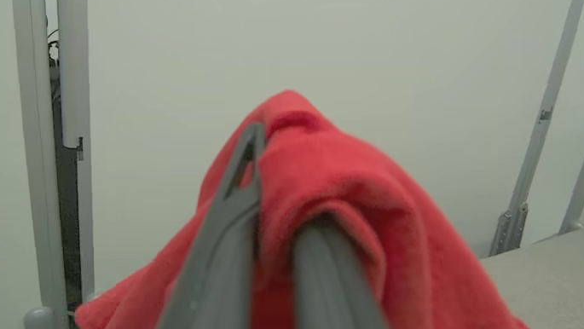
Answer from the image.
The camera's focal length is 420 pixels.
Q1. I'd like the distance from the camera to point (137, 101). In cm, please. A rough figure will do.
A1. 55

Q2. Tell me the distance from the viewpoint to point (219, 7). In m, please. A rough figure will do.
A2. 0.54

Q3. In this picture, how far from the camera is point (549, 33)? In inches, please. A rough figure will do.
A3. 37

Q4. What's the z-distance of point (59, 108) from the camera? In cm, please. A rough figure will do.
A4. 52

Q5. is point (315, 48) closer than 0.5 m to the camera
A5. No

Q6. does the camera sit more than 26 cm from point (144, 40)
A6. Yes

